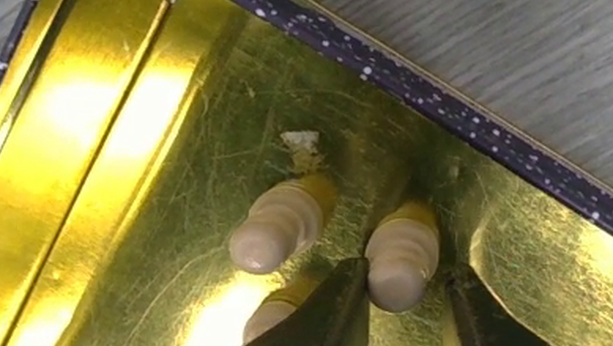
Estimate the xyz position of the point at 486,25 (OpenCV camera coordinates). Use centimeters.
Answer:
(3.9, -3.2, 14.6)

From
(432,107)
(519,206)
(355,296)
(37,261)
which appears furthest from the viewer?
(37,261)

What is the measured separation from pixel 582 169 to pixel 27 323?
13.9 cm

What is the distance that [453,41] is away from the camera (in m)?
0.148

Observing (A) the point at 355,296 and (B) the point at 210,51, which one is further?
(B) the point at 210,51

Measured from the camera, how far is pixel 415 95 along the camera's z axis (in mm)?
99

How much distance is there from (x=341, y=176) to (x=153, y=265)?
0.170 feet

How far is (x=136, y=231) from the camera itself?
17.1 centimetres

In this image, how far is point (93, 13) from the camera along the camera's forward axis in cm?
12.8

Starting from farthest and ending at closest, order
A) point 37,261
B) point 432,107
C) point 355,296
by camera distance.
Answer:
point 37,261, point 355,296, point 432,107

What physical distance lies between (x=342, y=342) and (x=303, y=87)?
0.070 metres

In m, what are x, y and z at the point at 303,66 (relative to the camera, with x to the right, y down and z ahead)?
(0.000, -0.023, 0.152)

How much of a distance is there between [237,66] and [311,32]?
58 millimetres

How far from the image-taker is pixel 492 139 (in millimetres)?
99

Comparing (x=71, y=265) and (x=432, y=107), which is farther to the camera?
(x=71, y=265)

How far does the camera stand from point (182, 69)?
0.521 feet

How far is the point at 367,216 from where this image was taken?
0.155 metres

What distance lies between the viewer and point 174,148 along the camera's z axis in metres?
0.164

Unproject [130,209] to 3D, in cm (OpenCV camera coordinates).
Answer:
(-4.1, 0.9, 16.9)

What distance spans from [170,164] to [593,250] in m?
0.099

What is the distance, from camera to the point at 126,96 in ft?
0.529

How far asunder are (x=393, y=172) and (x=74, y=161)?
0.231 ft

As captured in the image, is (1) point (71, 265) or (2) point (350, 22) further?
(1) point (71, 265)
